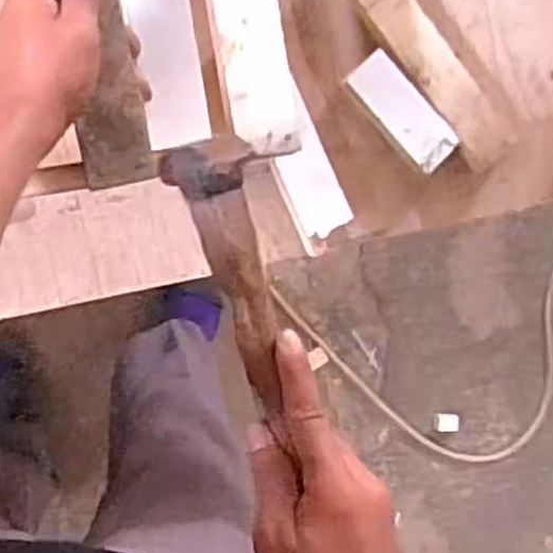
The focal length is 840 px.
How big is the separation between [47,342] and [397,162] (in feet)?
2.422

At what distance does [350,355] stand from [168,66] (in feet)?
3.110

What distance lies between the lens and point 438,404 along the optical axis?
1518 millimetres

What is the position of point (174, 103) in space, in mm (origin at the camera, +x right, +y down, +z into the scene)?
(-75, -127, 603)

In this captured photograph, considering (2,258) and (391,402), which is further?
(391,402)

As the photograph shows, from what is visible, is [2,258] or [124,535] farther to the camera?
[124,535]

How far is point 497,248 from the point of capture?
1.497 metres

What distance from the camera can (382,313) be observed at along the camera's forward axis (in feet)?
5.006

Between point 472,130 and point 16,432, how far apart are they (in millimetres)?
808

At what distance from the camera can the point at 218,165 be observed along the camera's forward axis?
43.2cm

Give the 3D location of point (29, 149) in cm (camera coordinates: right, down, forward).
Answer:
(-14.0, -7.2, 46.2)

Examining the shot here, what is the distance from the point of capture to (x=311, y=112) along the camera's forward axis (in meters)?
0.650

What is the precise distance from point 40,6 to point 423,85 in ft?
1.015

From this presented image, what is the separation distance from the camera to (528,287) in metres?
1.505

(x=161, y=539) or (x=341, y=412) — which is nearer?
(x=161, y=539)

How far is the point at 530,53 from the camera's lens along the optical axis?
704mm

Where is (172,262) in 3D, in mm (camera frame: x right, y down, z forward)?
(-77, -11, 612)

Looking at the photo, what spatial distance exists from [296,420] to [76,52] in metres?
0.245

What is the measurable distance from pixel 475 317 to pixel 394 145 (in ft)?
2.961

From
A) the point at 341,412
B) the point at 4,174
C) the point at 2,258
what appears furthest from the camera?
the point at 341,412

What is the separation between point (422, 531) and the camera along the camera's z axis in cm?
152.0

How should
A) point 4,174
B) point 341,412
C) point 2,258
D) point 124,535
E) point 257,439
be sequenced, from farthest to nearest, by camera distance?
point 341,412 > point 124,535 > point 2,258 > point 257,439 > point 4,174

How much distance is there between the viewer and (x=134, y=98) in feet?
1.713
